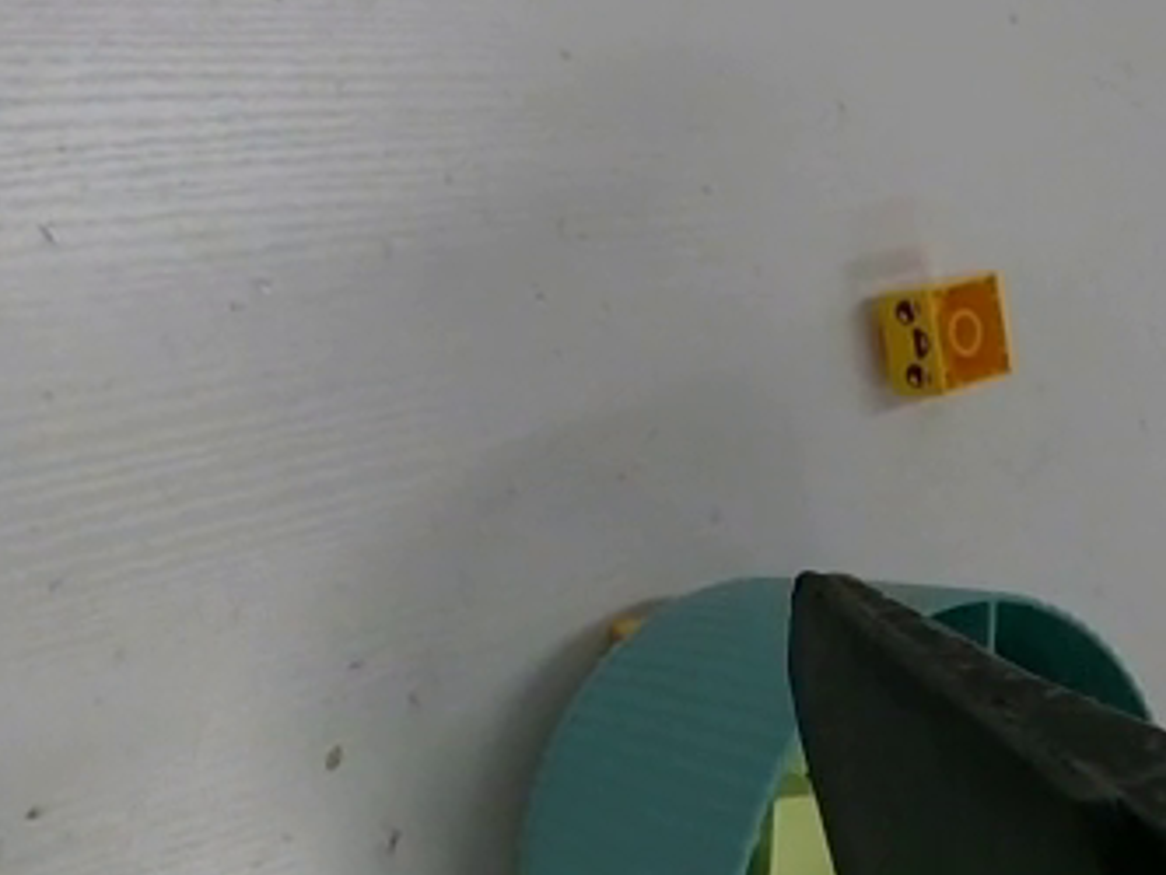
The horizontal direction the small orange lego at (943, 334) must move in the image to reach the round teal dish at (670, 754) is left.
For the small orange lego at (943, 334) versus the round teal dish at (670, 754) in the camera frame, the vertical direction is up.
